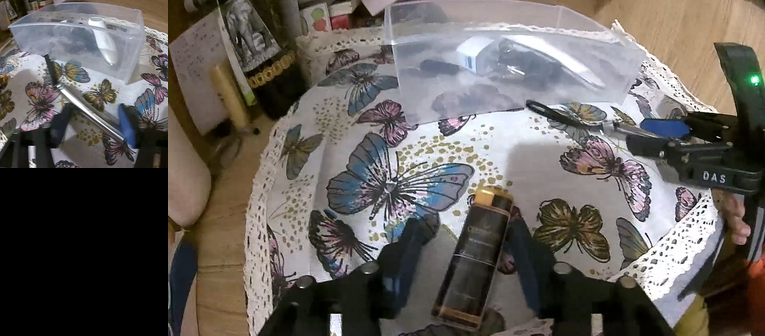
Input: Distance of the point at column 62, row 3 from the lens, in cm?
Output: Maybe 21.9 centimetres.
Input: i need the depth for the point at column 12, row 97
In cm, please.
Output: Roughly 13.8 centimetres.
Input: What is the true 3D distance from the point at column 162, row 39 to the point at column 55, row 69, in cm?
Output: 29.0 centimetres
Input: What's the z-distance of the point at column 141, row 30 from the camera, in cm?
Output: Maybe 8.9 centimetres.
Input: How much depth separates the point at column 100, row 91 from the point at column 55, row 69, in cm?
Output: 2.9 centimetres more distance.
